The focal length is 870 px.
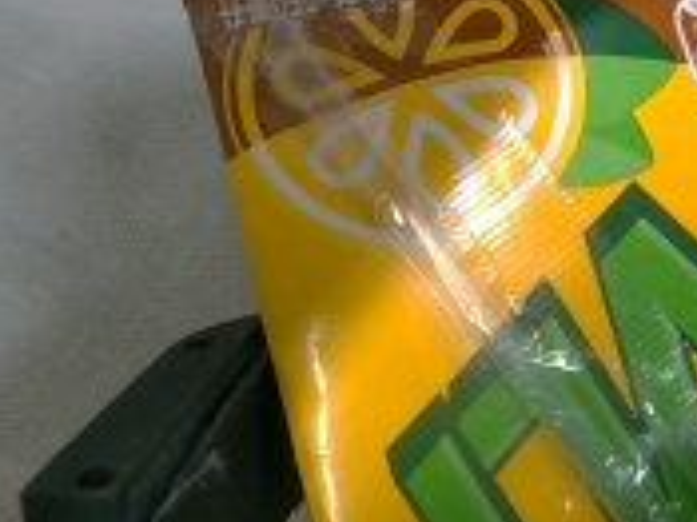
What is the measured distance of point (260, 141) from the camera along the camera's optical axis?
82 millimetres

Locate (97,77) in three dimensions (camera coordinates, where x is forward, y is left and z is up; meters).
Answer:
(0.150, 0.039, 0.029)

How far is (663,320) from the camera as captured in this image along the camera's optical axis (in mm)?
75

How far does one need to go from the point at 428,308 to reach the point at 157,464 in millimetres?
26

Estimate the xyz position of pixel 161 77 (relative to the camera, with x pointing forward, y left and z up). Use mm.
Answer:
(151, 29, 30)

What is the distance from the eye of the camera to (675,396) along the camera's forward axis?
0.074 metres

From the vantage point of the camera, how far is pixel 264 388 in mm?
84

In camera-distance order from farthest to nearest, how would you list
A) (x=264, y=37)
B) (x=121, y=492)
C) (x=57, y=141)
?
(x=57, y=141)
(x=264, y=37)
(x=121, y=492)

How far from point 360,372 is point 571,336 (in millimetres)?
19

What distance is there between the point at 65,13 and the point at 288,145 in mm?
87

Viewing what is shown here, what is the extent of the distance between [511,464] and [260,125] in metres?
0.038

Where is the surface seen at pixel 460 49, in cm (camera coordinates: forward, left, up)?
(8.2, -1.1, 2.0)

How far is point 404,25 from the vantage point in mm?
83

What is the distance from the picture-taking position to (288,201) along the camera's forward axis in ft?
0.264

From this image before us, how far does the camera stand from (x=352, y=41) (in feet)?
0.272

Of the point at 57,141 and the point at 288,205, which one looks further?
the point at 57,141

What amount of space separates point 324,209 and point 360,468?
2.3 centimetres

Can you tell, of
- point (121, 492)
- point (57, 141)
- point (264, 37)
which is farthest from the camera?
point (57, 141)

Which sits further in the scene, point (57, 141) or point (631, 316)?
point (57, 141)

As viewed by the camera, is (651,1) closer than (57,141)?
Yes

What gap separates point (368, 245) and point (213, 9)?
0.027 metres

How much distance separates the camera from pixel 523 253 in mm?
77

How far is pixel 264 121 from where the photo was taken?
0.082 metres
